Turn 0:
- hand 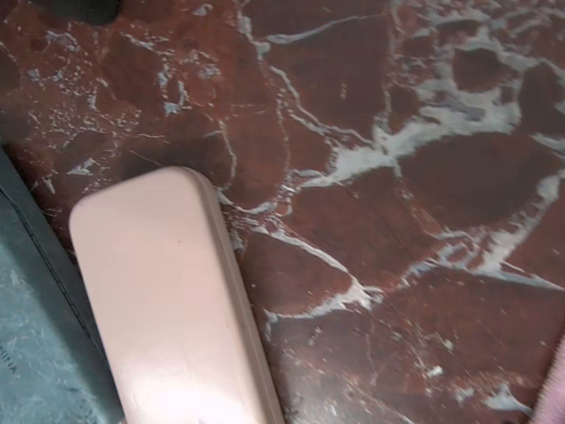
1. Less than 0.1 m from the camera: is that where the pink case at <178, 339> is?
no
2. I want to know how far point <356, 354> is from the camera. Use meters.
From where the picture was taken, point <356, 354> is about 0.194 m away.
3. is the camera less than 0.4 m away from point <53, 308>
yes
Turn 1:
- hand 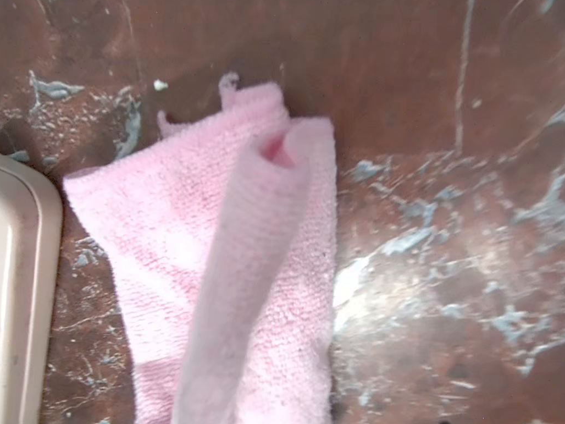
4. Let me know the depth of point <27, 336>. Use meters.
Point <27, 336> lies at roughly 0.177 m from the camera.
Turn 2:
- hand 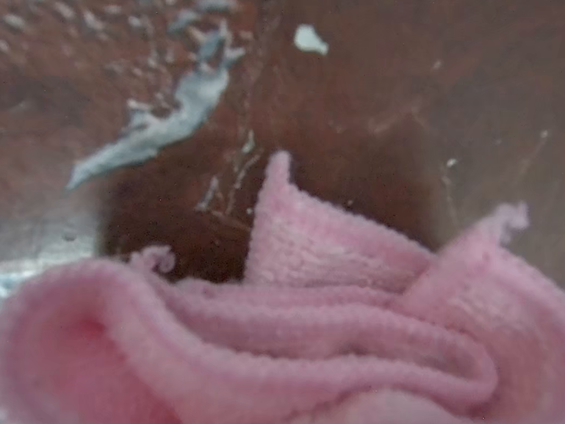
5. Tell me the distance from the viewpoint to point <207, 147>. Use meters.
The distance from the camera to point <207, 147> comes out to 0.068 m.
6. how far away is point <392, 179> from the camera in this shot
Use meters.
Relative to the camera, point <392, 179> sits at a depth of 0.073 m.
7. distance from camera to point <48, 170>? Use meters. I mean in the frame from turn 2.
From the lens, point <48, 170> is about 0.068 m away.
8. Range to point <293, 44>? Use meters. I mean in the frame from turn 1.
From where the picture was taken, point <293, 44> is about 0.140 m away.
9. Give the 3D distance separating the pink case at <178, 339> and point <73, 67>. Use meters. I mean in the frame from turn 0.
The vector from the pink case at <178, 339> to point <73, 67> has a length of 0.152 m.
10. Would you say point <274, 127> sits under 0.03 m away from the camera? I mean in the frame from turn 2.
no
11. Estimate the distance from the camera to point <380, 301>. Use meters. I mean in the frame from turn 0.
Point <380, 301> sits 0.192 m from the camera.
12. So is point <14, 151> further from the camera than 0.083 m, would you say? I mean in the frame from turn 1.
yes
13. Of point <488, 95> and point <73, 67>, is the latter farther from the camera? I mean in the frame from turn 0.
yes
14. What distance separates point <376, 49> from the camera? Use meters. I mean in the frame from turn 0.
From where the picture was taken, point <376, 49> is about 0.193 m away.
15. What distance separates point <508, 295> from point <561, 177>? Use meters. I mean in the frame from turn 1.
The Euclidean distance from point <508, 295> to point <561, 177> measures 0.048 m.
